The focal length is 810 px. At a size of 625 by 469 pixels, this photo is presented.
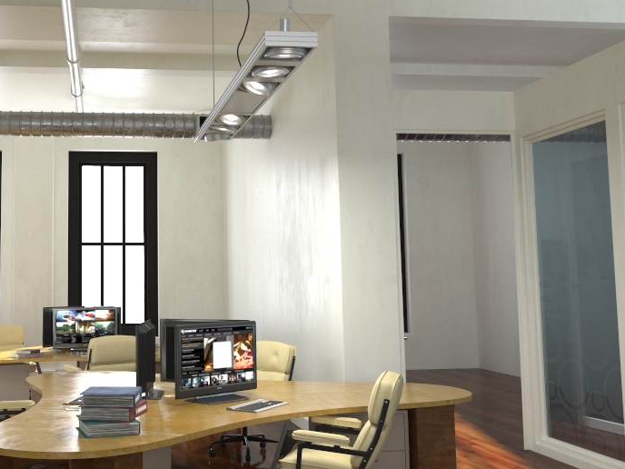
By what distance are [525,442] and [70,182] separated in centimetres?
901

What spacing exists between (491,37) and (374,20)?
2.50m

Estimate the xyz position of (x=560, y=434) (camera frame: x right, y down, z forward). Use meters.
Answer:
(2.17, 1.77, 7.71)

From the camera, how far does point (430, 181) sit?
1544 centimetres

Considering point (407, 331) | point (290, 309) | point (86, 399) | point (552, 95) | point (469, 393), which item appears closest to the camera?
point (86, 399)

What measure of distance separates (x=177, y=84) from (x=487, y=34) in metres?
4.28

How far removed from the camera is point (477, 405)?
35.4 ft

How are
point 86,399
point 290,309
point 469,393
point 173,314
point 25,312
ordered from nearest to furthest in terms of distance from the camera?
point 86,399
point 469,393
point 290,309
point 25,312
point 173,314

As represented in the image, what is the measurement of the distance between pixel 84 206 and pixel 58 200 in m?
7.58

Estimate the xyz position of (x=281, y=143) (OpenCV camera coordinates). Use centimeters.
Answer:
(-39, -112, 995)

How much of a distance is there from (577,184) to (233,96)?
3.34 metres

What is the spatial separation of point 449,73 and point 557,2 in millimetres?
2681

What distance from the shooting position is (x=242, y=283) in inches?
495

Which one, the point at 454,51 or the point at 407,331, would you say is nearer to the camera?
the point at 454,51

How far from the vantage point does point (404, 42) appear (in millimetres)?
9886

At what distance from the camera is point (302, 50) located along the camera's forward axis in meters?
4.57

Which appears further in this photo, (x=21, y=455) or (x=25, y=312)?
(x=25, y=312)

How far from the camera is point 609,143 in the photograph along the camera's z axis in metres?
6.82

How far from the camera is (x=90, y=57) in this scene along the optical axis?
9.76 metres

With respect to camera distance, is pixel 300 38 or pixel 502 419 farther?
pixel 502 419

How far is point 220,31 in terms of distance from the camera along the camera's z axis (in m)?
8.11

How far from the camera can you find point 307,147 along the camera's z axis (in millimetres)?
8762

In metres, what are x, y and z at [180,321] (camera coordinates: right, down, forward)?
(-1.07, 0.70, 6.47)
